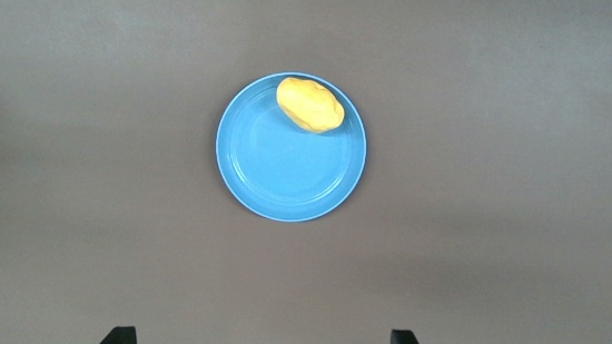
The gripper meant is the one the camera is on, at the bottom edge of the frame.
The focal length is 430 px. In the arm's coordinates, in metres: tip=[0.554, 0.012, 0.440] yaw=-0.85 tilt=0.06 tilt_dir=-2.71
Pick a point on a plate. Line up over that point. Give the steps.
Plate: at (288, 169)
Going straight down, the gripper lands at: (291, 169)
Gap right in the picture ≈ -0.004 m
Gap up in the picture ≈ 0.000 m
Picture right, in the arm's axes = (cos(yaw), sin(yaw)) = (cos(-0.85), sin(-0.85)) = (0.660, -0.751)
Picture up, in the arm's axes = (-sin(yaw), cos(yaw)) = (0.751, 0.660)
Move = gap right × picture right + gap up × picture up = -0.004 × (0.660, -0.751) + 0.000 × (0.751, 0.660) = (-0.003, 0.003) m
New position = tip + move = (0.554, 0.012) + (-0.003, 0.003) = (0.551, 0.015) m
Length of the move = √((-0.003)² + 0.003²) = 0.004 m
Lined up already (within 0.02 m)? 0.004 < 0.02, so yes
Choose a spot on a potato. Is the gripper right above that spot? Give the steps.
Potato: at (311, 102)
Going straight down, the gripper lands at: (291, 169)
Gap right in the picture ≈ 0.026 m
Gap up in the picture ≈ 0.090 m
Picture right, in the arm's axes = (cos(yaw), sin(yaw)) = (cos(-0.85), sin(-0.85)) = (0.660, -0.751)
Picture up, in the arm's axes = (-sin(yaw), cos(yaw)) = (0.751, 0.660)
Move = gap right × picture right + gap up × picture up = 0.026 × (0.660, -0.751) + 0.090 × (0.751, 0.660) = (0.085, 0.040) m
New position = tip + move = (0.554, 0.012) + (0.085, 0.040) = (0.639, 0.052) m
Length of the move = √(0.085² + 0.040²) = 0.094 m
Lined up (within 0.02 m)? 0.094 ≥ 0.02, so no
